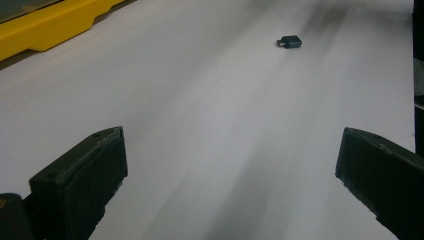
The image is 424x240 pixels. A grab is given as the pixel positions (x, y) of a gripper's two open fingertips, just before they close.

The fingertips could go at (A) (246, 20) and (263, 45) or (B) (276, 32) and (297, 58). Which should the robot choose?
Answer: B

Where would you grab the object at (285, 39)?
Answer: [[281, 35], [294, 54]]

